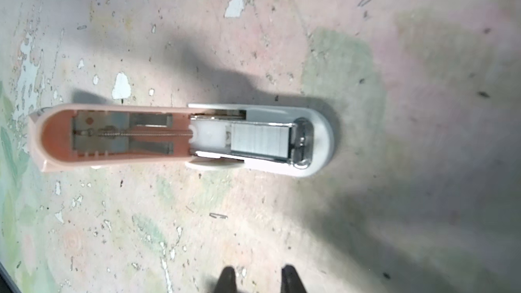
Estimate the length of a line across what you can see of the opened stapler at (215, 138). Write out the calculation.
Physical size ≈ 10.6 cm
Opposite edges: (29, 134), (335, 142)
Size in pixels = √((335 - 29)² + (142 - 134)²) = 306 px
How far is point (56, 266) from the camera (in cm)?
24.6
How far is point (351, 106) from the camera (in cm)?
10.6
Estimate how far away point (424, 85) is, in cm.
9.3
